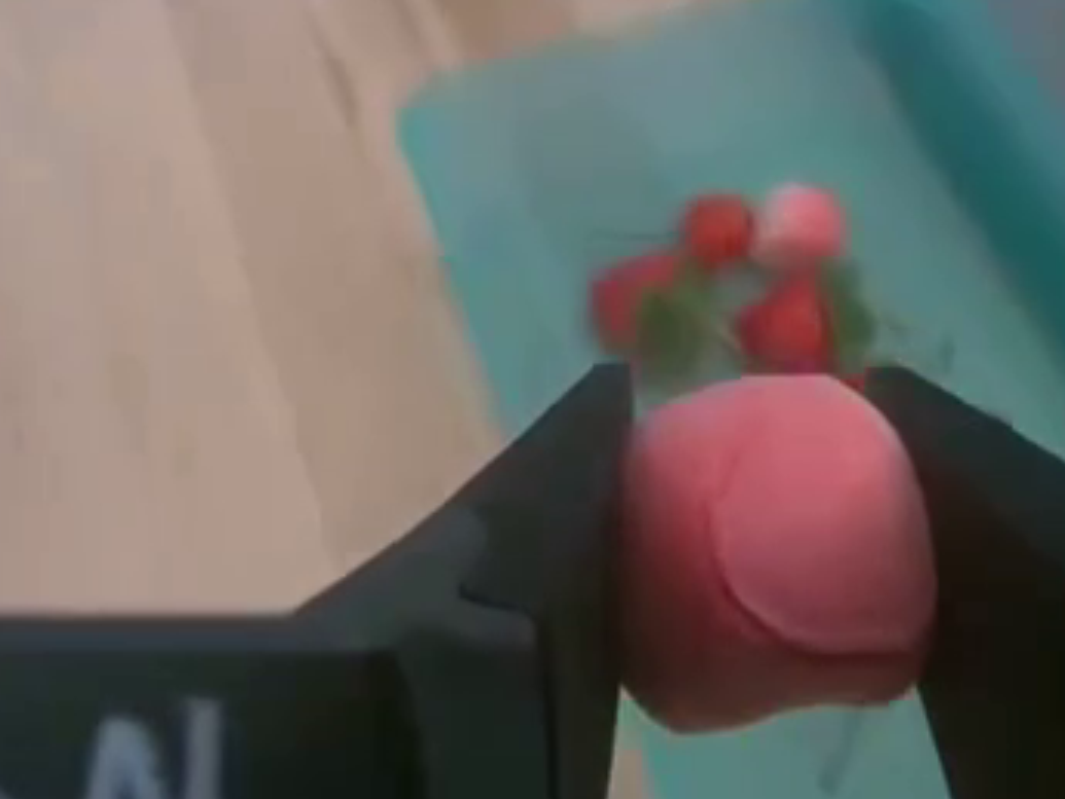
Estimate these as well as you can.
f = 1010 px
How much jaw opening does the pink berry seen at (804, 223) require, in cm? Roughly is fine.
approximately 3 centimeters
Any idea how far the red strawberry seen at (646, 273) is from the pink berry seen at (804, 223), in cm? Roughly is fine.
approximately 5 centimeters
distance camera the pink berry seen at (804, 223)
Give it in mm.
approximately 322 millimeters
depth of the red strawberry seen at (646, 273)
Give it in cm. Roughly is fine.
approximately 31 centimeters
